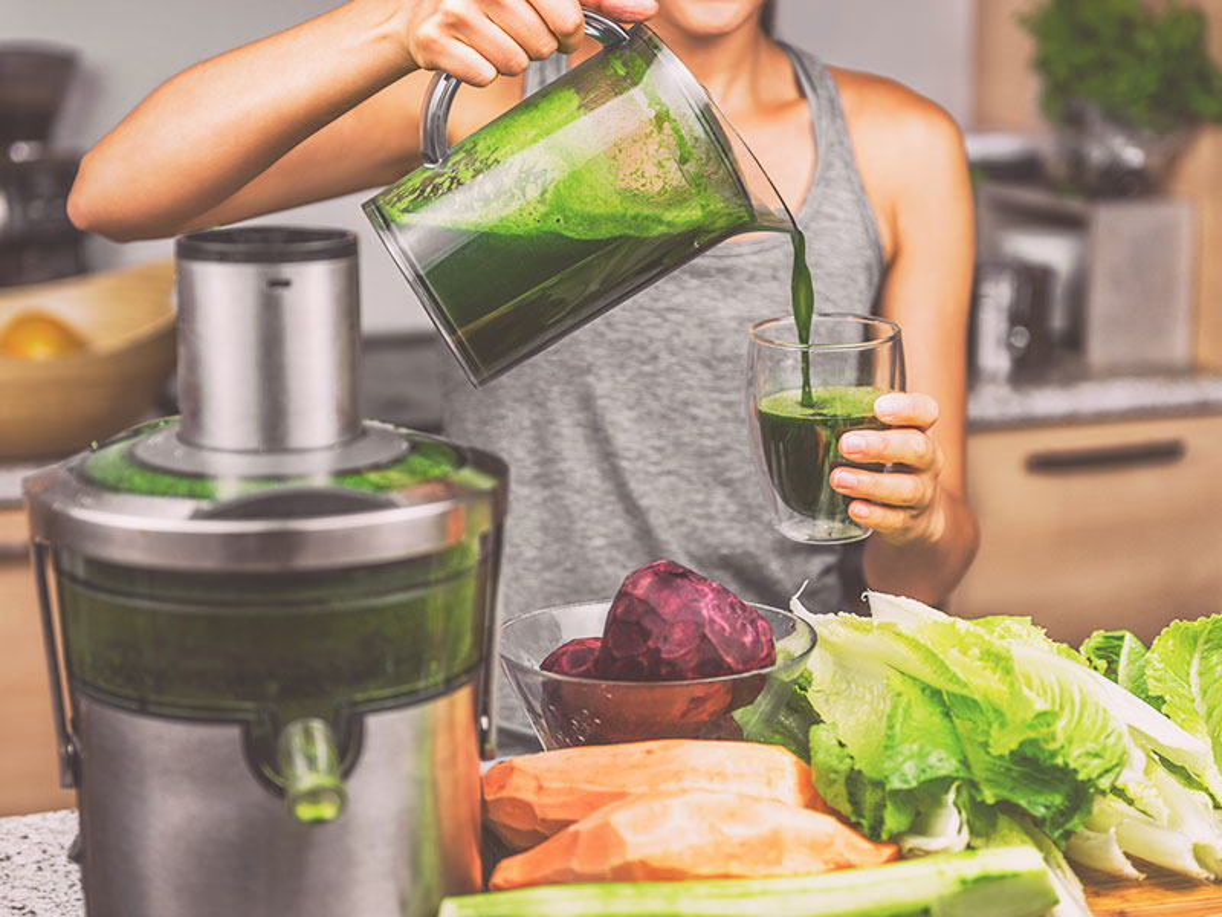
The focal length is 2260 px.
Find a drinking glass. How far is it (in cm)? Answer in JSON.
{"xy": [817, 413], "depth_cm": 127.4}
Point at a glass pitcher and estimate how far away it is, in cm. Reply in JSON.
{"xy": [568, 200], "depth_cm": 116.8}
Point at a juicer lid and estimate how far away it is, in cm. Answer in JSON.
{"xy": [268, 506], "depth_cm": 97.6}
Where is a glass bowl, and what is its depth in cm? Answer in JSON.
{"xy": [645, 700], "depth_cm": 115.6}
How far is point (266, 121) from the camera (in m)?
1.33
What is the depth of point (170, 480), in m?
1.00
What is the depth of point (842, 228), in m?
1.72
